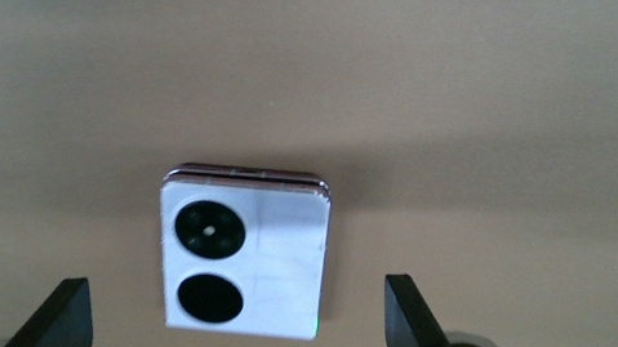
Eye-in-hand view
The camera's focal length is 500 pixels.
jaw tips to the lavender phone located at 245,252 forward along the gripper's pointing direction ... 61mm.
